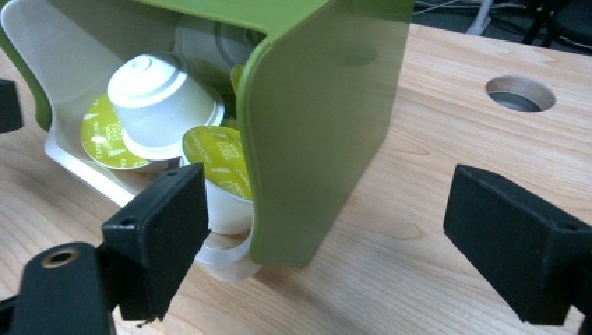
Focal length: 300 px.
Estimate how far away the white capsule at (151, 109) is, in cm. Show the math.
Physical size ≈ 4.0 cm
Edge pixels: (124, 131), (192, 77)
Size in the image = √((192 - 124)² + (131 - 77)²) = 87 px
Distance from the camera = focal length · physical size / size in the image = 300 · 4.0 / 87 = 13.8 cm
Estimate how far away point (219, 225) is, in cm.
11.1
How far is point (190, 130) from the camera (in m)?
0.126
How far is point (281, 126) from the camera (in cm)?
8.1
